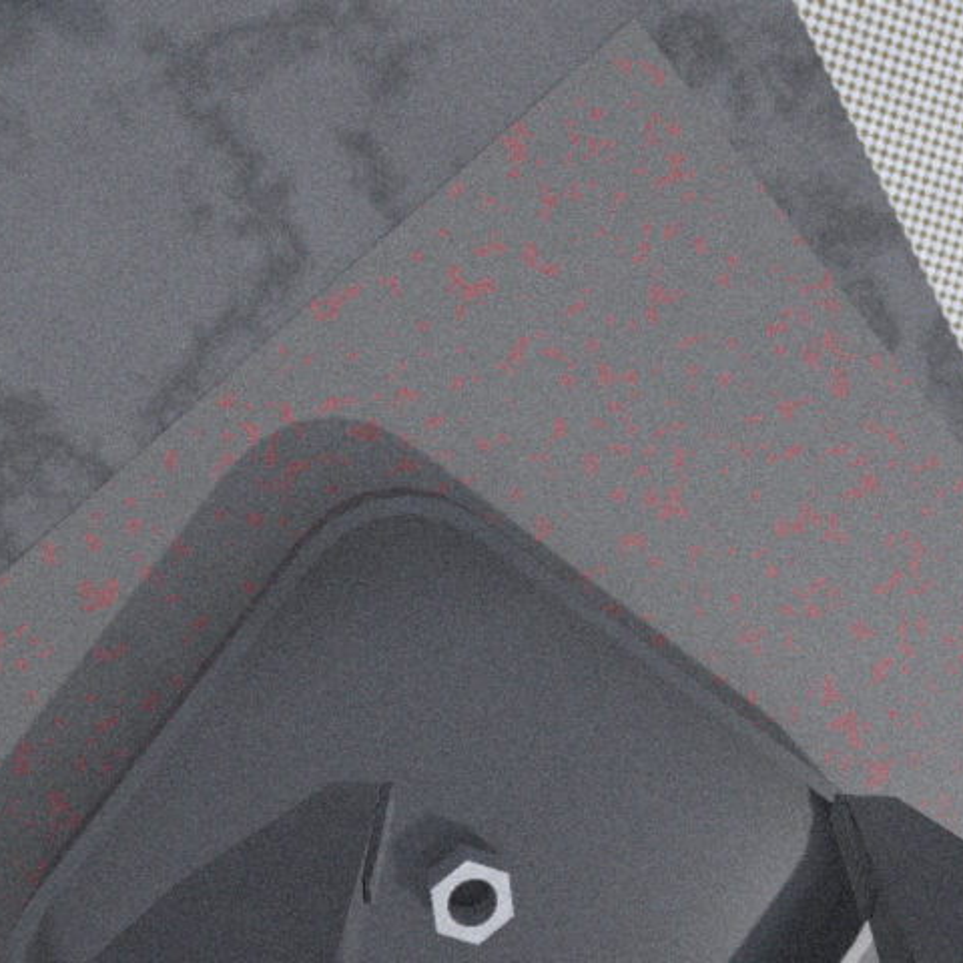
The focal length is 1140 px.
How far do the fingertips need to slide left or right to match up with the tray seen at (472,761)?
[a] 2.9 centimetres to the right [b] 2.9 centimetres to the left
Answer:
b
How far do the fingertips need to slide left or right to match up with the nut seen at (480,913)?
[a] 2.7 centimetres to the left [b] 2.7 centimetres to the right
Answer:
a
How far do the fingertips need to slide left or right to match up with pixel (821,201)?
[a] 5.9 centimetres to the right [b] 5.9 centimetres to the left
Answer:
a
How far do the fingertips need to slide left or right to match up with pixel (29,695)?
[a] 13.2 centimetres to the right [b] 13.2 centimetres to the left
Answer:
b
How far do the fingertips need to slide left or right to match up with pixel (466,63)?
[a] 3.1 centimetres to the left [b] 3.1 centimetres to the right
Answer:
a
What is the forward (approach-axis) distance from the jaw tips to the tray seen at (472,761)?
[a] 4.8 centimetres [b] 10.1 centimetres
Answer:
b
